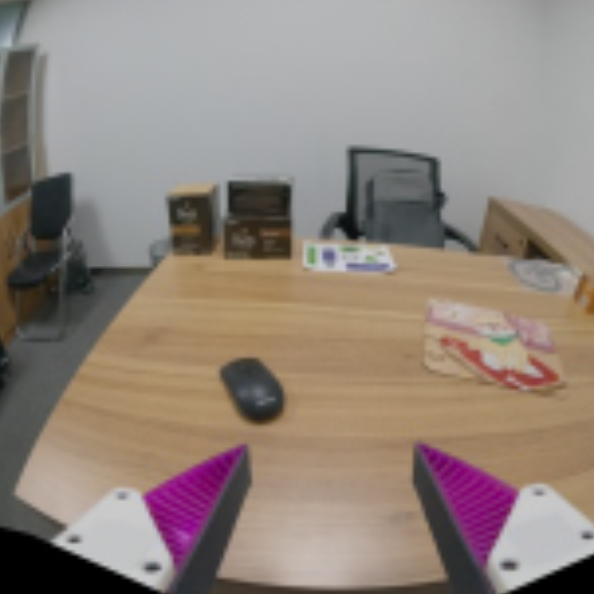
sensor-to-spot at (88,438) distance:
0.34 m.
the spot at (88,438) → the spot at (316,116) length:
1.76 m.
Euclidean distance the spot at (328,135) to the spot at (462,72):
0.84 m.
